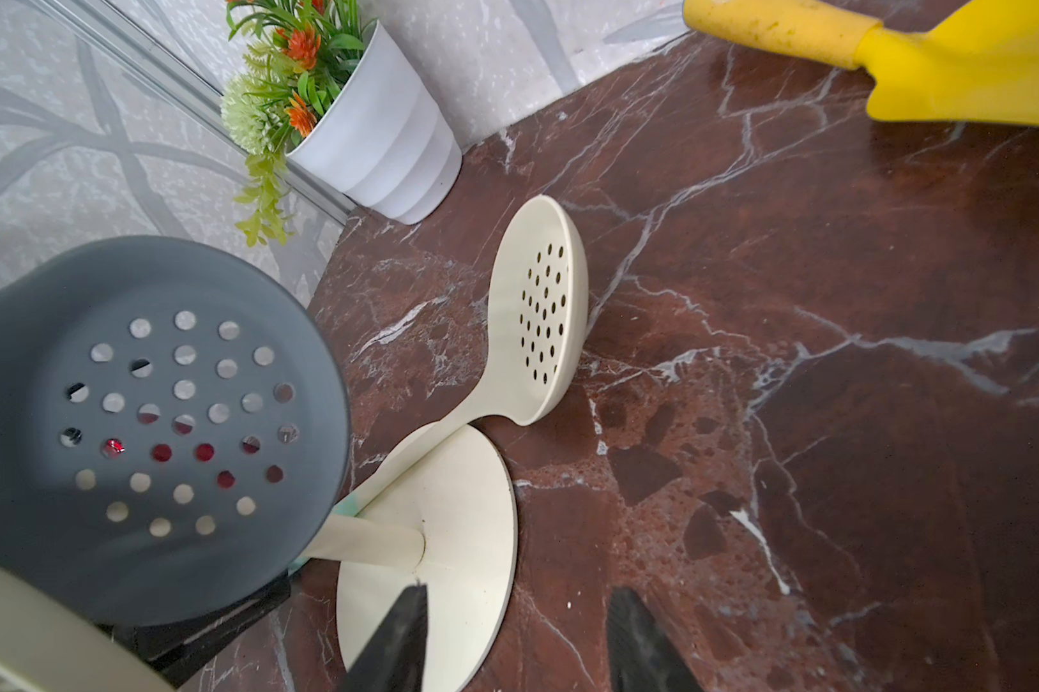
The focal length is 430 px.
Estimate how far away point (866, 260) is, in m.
0.16
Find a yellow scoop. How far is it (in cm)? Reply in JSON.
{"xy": [975, 61], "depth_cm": 15.4}
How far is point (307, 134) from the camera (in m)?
0.34
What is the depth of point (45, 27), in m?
0.42
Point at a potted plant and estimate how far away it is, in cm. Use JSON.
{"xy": [378, 147], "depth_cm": 34.8}
